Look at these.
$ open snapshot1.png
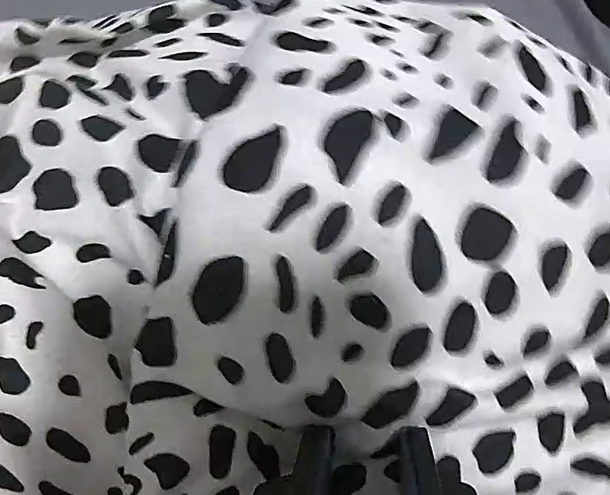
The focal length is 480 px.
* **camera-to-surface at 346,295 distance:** 11.4 cm
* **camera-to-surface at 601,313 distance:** 12.2 cm
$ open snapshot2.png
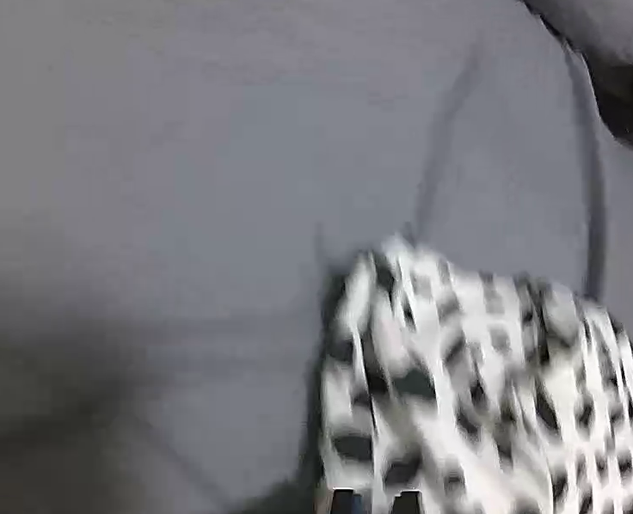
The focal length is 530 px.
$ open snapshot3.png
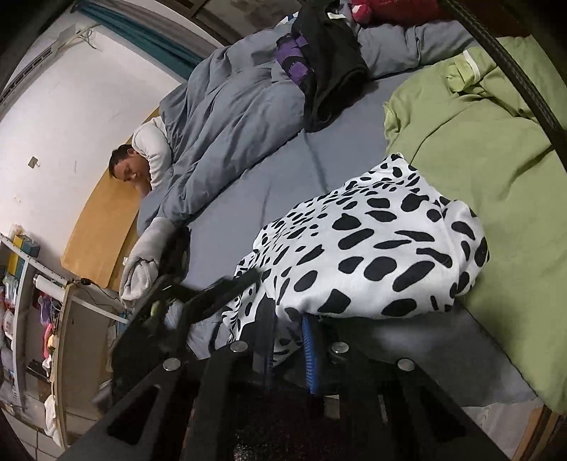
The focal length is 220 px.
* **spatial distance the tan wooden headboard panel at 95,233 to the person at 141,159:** 47.7 cm
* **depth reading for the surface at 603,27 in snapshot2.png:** 32.6 cm
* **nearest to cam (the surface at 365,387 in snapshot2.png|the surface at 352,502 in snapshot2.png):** the surface at 352,502 in snapshot2.png
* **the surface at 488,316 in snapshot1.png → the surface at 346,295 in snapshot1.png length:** 3.7 cm
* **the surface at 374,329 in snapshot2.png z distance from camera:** 16.3 cm
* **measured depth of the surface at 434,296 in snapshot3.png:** 8.8 cm
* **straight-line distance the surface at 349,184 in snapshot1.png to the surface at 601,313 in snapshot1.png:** 8.3 cm
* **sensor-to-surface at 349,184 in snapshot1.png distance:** 11.6 cm
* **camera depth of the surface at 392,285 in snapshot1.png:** 11.2 cm
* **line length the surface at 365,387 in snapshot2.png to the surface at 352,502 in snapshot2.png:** 5.0 cm
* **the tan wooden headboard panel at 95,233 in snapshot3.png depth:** 85.4 cm
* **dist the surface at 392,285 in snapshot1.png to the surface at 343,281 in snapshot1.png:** 1.2 cm
